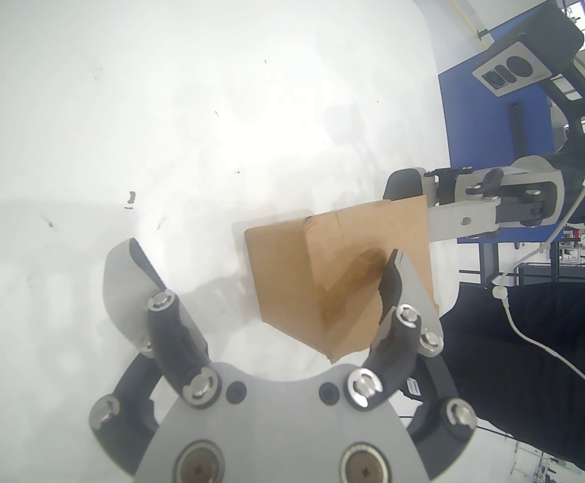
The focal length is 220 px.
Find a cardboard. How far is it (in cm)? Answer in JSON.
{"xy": [317, 269], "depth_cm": 10.8}
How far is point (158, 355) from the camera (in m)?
0.07
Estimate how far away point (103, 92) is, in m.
0.13
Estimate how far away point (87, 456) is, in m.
0.11
